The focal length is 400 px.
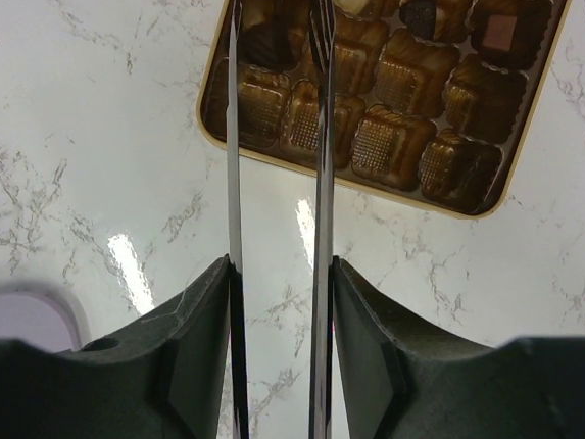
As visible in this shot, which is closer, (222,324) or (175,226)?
(222,324)

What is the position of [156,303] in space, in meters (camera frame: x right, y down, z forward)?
(-0.095, 0.059, 0.278)

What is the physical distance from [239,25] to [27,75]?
0.487ft

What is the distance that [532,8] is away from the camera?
8.87 inches

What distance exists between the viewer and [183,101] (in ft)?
0.862

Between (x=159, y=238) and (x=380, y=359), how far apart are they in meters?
0.225

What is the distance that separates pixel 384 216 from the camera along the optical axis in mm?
283

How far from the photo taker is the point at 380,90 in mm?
250

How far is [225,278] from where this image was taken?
0.127m

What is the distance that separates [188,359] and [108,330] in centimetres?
22.9

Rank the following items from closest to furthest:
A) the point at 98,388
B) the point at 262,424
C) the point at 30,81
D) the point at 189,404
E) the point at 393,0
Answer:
1. the point at 98,388
2. the point at 189,404
3. the point at 393,0
4. the point at 30,81
5. the point at 262,424

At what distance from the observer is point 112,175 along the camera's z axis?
0.868ft

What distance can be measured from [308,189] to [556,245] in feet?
0.623

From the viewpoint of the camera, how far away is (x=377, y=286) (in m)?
0.289

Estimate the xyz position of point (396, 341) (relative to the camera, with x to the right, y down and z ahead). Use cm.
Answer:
(1.9, 2.3, 7.5)

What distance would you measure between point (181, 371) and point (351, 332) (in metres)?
0.047

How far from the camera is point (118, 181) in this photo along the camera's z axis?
265 mm

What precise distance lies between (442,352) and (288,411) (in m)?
0.261

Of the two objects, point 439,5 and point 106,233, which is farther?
point 106,233

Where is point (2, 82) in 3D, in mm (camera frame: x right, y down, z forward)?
(-188, -89, 252)

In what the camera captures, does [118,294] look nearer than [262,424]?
Yes

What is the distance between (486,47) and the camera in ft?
0.761

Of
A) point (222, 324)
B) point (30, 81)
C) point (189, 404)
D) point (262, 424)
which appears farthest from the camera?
point (262, 424)
